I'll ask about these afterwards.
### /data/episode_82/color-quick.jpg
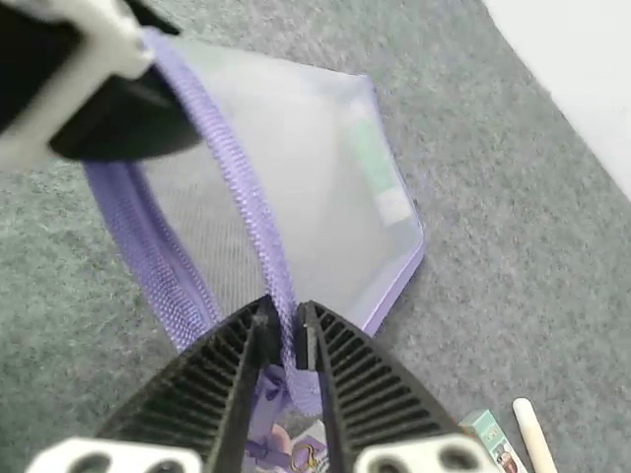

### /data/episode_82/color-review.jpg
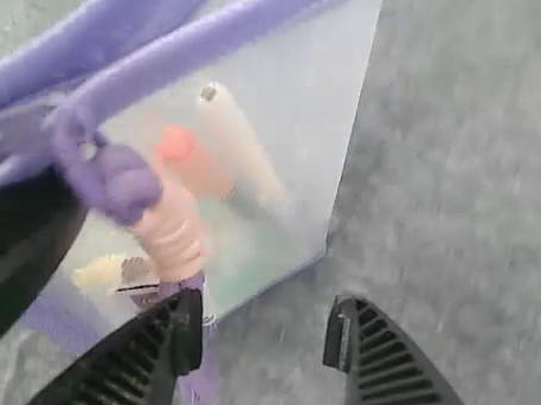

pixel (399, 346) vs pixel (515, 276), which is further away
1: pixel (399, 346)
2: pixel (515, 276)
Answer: 2: pixel (515, 276)
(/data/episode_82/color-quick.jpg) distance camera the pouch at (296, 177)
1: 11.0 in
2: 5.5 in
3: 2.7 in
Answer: 1: 11.0 in
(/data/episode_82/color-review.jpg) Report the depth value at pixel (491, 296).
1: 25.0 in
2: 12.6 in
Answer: 2: 12.6 in
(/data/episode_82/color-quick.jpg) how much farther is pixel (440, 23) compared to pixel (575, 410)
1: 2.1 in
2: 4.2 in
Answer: 2: 4.2 in
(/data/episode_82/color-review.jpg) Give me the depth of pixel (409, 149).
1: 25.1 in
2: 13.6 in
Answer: 2: 13.6 in
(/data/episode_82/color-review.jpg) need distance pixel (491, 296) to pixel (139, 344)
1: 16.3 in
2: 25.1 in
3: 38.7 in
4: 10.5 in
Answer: 4: 10.5 in
